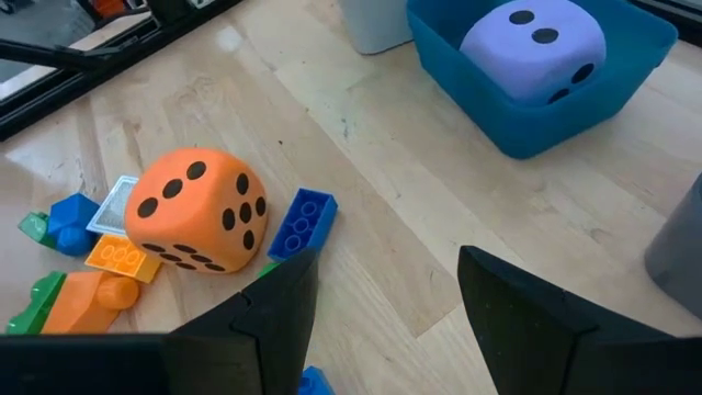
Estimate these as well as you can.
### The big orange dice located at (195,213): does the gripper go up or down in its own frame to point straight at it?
down

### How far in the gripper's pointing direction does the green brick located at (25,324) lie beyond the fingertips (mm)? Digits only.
136

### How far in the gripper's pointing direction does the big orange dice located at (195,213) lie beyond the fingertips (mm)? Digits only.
127

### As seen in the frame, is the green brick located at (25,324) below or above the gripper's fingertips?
below

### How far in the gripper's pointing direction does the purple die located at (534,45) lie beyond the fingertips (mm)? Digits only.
166

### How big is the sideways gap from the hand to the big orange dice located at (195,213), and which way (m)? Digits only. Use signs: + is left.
0.119

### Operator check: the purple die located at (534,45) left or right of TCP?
right

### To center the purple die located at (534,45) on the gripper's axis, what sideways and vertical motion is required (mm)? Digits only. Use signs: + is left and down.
(-114, -70)

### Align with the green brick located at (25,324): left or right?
left

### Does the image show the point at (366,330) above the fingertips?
no

